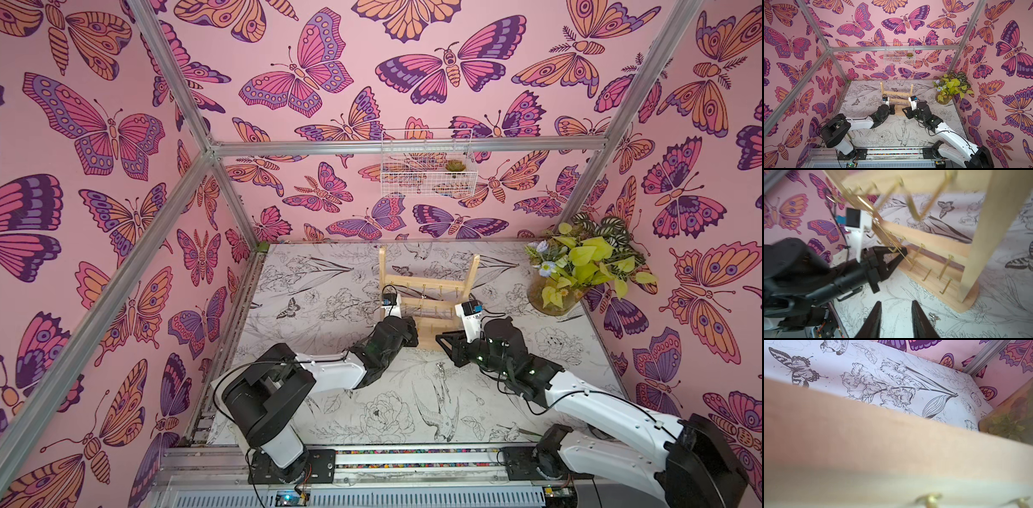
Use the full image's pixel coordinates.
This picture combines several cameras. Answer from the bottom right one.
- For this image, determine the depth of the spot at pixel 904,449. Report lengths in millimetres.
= 61
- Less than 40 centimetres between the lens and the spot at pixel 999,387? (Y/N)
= N
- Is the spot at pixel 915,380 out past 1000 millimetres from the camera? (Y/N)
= N
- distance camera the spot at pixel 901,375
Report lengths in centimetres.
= 44.4
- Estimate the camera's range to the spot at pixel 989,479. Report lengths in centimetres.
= 7.6
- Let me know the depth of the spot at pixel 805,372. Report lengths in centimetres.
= 27.9
